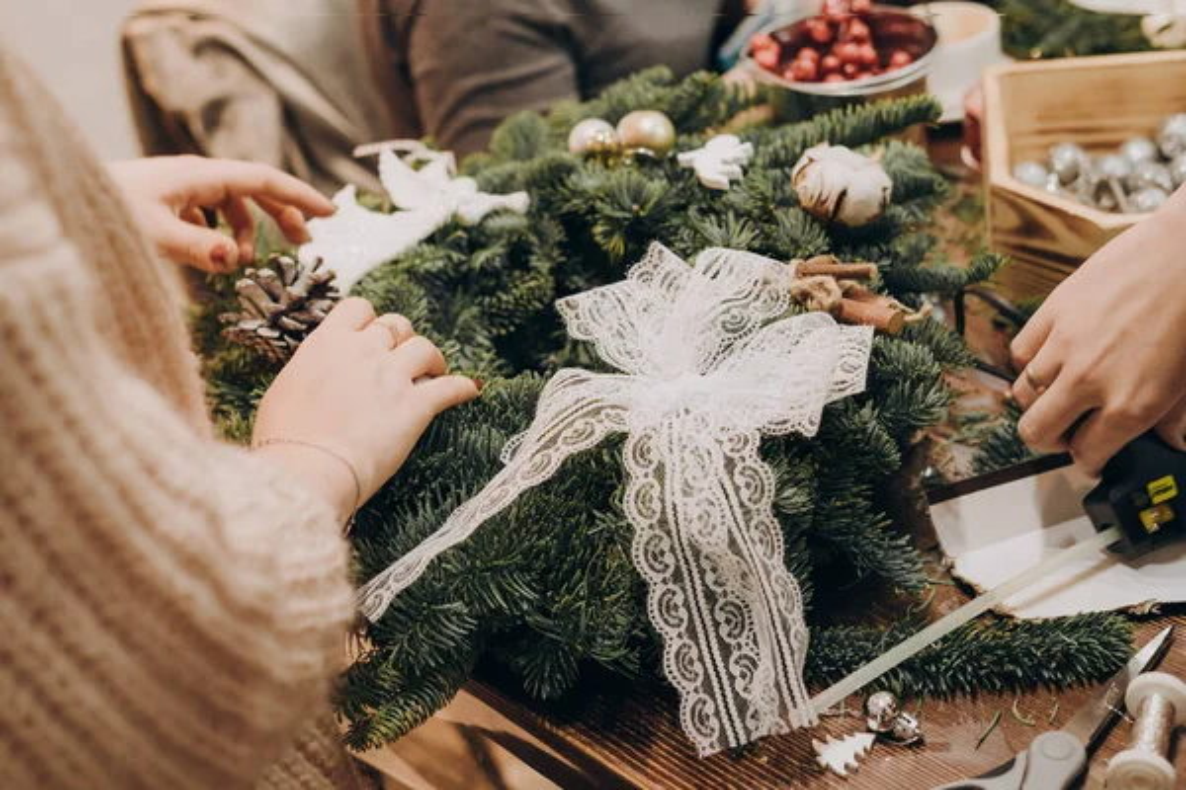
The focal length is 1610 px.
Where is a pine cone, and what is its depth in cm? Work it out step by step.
Pixel: (281, 307)
Endpoints: (230, 340), (329, 269)
Apparent span = sqrt((329 - 230)**2 + (340 - 269)**2) = 122 px
Actual span ~ 7.1 cm
Distance from the camera = focal length * actual span / apparent span = 1610 * 7.1 / 122 = 93.7 cm
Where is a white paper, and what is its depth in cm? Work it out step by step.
Pixel: (1042, 534)
Endpoints: (931, 512), (1185, 591)
Apparent span = sqrt((1185 - 931)**2 + (591 - 512)**2) = 266 px
Actual span ~ 15.0 cm
Distance from the camera = focal length * actual span / apparent span = 1610 * 15.0 / 266 = 90.8 cm
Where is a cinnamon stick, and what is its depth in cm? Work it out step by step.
Pixel: (837, 269)
Endpoints: (795, 267), (876, 271)
Apparent span = sqrt((876 - 795)**2 + (271 - 267)**2) = 81 px
Actual span ~ 4.6 cm
Distance from the camera = focal length * actual span / apparent span = 1610 * 4.6 / 81 = 91.4 cm
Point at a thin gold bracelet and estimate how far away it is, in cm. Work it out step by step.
Pixel: (331, 455)
Endpoints: (273, 437), (360, 500)
Apparent span = sqrt((360 - 273)**2 + (500 - 437)**2) = 107 px
Actual span ~ 5.2 cm
Distance from the camera = focal length * actual span / apparent span = 1610 * 5.2 / 107 = 78.2 cm
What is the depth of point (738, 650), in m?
0.807
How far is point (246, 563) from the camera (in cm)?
62.2
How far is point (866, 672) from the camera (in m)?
0.834
